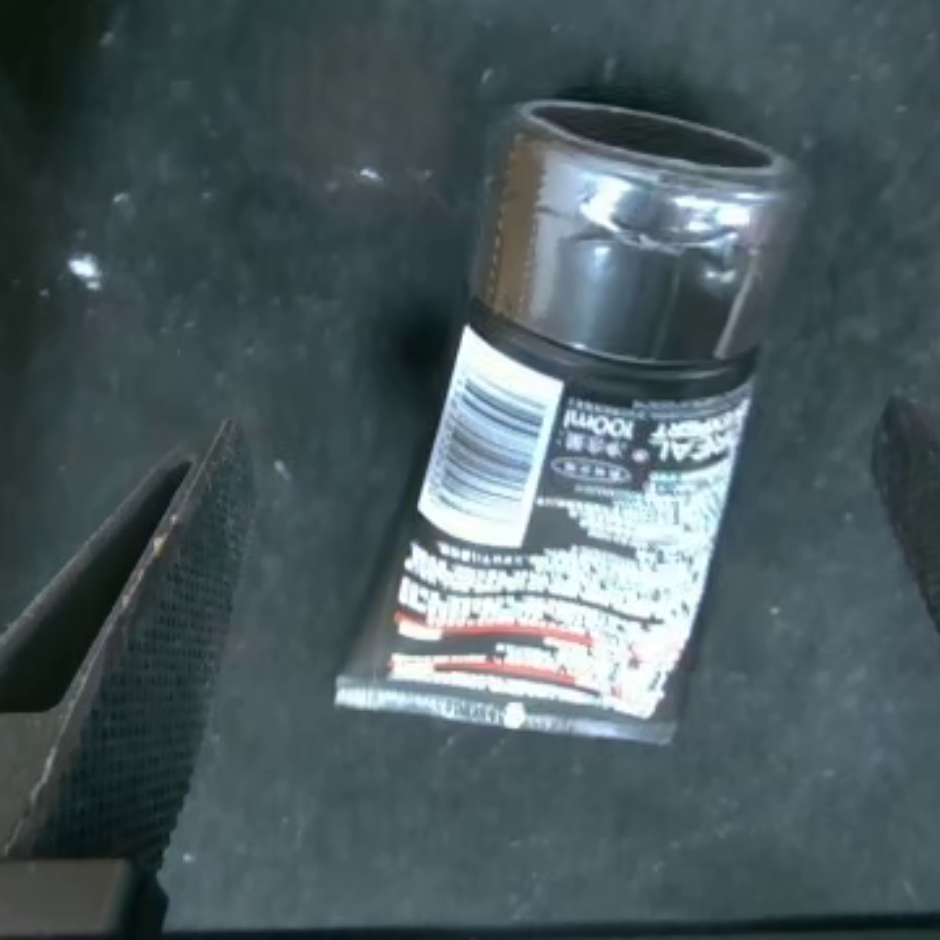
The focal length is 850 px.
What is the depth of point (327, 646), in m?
0.185
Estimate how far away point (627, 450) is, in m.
0.128
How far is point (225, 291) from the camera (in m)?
0.157
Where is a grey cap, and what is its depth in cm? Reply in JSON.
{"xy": [643, 207], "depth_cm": 11.0}
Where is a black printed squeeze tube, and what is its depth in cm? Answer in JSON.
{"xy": [539, 596], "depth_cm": 15.7}
